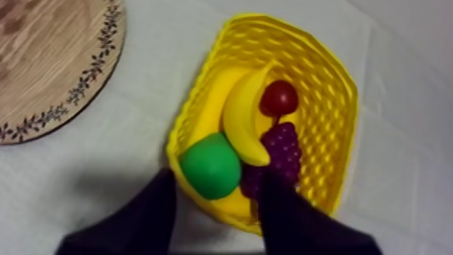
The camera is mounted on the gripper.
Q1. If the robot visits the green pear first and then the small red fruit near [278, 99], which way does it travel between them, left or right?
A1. right

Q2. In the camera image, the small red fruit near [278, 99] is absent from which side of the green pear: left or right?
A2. left

